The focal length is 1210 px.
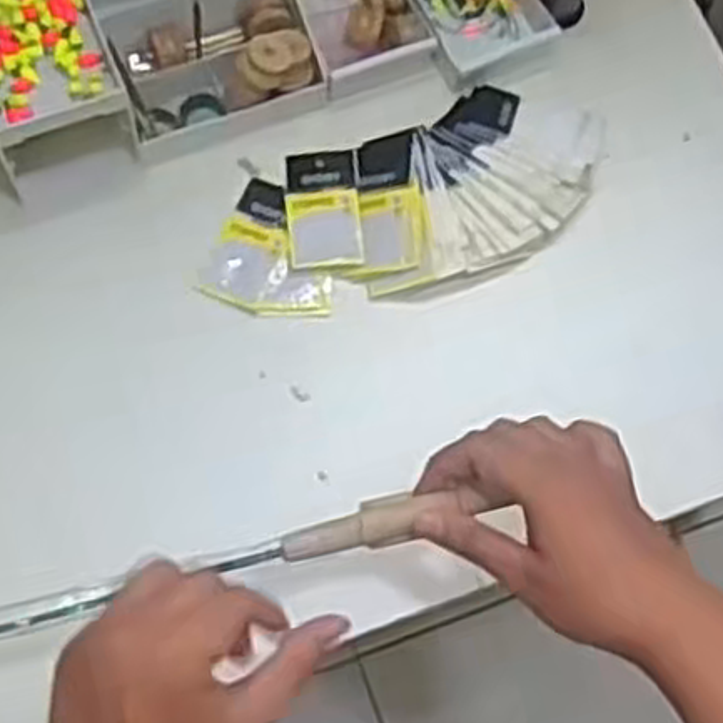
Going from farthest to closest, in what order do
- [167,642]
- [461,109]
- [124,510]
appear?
[461,109]
[124,510]
[167,642]

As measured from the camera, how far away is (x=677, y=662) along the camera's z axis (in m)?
0.525

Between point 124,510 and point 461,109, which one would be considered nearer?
point 124,510

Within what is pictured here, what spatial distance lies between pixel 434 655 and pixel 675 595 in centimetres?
85.1

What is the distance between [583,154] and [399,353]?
0.197 meters

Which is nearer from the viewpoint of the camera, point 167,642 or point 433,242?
point 167,642

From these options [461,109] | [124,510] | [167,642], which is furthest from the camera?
[461,109]

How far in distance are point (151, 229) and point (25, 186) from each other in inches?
3.53

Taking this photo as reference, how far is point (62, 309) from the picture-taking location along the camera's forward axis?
79.9 centimetres

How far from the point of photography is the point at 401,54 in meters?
0.873

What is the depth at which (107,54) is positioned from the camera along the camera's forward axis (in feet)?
2.596

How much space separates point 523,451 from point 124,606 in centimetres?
20.6

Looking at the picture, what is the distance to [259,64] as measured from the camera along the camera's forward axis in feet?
2.658

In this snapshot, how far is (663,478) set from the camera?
76.9 centimetres

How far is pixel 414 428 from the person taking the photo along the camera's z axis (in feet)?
2.606

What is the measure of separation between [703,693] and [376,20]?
53.8 cm

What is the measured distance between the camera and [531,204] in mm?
830

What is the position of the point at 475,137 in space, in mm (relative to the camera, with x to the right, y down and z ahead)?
(80, -157, 848)

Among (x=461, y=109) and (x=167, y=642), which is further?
(x=461, y=109)

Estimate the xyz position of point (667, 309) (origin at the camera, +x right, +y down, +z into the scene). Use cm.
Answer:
(20.4, -3.5, 80.9)

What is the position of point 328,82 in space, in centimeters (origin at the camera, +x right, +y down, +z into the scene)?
(-2.3, -19.7, 85.2)

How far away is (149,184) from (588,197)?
30.3cm

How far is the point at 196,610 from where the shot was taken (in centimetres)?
53.3
